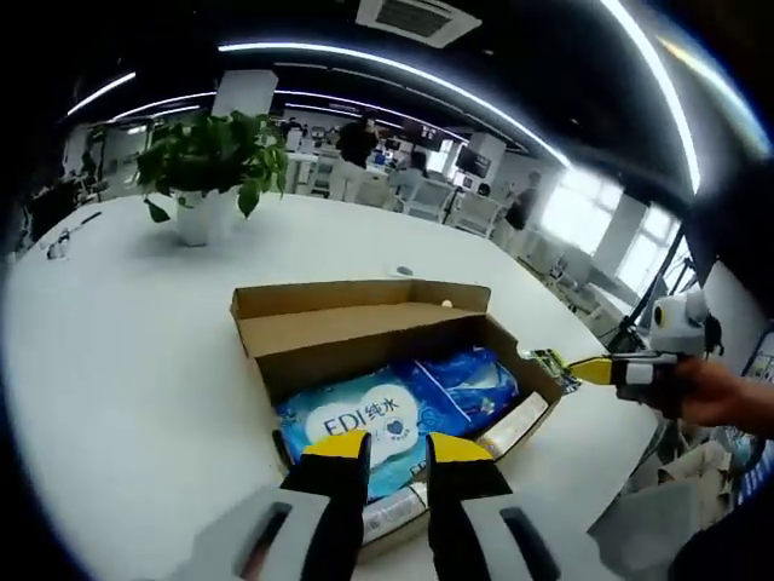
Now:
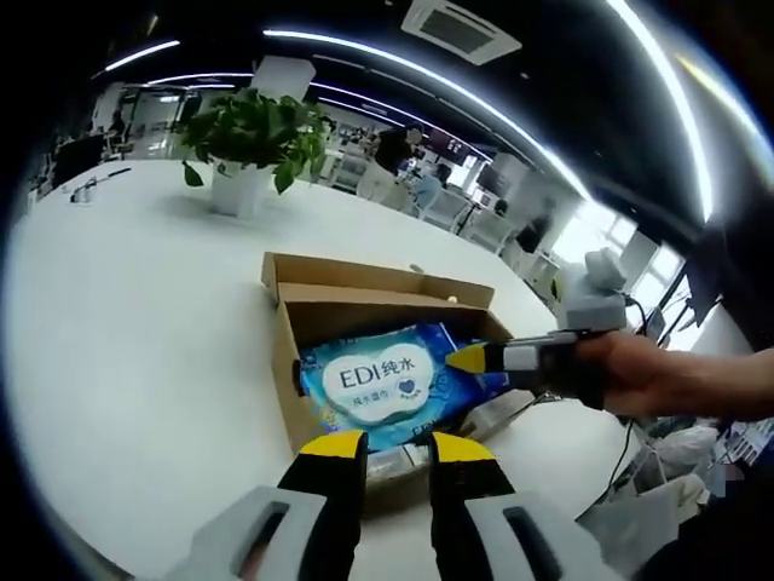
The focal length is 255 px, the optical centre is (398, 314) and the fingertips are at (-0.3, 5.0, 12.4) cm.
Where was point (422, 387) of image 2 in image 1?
[410, 426]
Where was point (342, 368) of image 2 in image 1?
[325, 417]
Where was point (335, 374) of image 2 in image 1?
[319, 425]
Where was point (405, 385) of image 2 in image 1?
[393, 426]
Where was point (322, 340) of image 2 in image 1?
[299, 390]
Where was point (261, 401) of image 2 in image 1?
[243, 456]
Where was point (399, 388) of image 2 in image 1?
[387, 430]
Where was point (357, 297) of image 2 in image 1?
[335, 331]
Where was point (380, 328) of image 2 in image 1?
[360, 369]
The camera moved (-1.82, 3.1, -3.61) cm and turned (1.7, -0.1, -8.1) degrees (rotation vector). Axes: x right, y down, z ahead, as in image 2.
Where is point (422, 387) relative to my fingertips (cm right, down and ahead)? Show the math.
Same point in image 1: (410, 426)
Lens distortion: too large to triangulate
Depth ~ 24.4 cm
Right of the camera ~ 2.4 cm
Down from the camera ~ 7.2 cm
From the fingertips = (right, down, depth) - fingertips = (2.4, 7.2, 24.4) - (-0.3, 5.0, 12.4) = (2.7, 2.2, 12.0) cm
Between the fingers? no
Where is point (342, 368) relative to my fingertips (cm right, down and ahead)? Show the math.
Same point in image 1: (325, 417)
Lens distortion: too large to triangulate
Depth ~ 23.8 cm
Right of the camera ~ -5.4 cm
Down from the camera ~ 5.2 cm
From the fingertips = (right, down, depth) - fingertips = (-5.4, 5.2, 23.8) - (-0.3, 5.0, 12.4) = (-5.1, 0.2, 11.4) cm
Between the fingers? no
